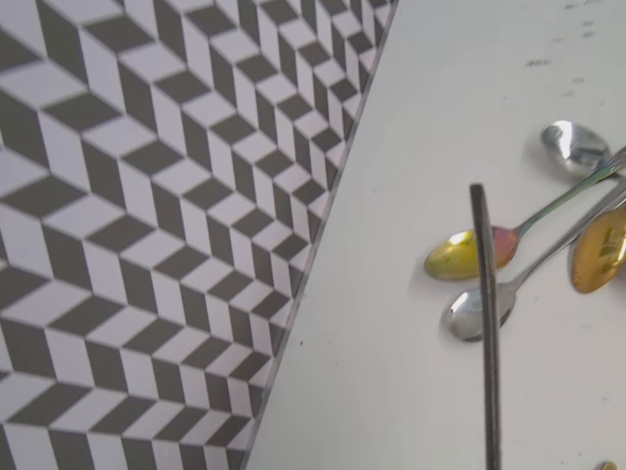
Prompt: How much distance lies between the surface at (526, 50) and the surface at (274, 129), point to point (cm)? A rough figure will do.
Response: 22 cm

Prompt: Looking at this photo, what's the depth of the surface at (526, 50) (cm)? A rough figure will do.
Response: 38 cm

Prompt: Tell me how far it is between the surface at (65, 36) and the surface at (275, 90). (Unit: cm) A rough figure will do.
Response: 13 cm

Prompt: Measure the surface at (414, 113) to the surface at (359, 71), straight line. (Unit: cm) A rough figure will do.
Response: 7 cm

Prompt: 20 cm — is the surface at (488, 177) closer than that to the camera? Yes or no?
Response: no

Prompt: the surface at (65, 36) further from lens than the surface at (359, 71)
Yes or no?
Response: no

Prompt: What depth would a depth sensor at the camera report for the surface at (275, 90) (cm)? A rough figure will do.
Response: 41 cm

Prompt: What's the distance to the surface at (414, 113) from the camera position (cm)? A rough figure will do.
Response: 44 cm

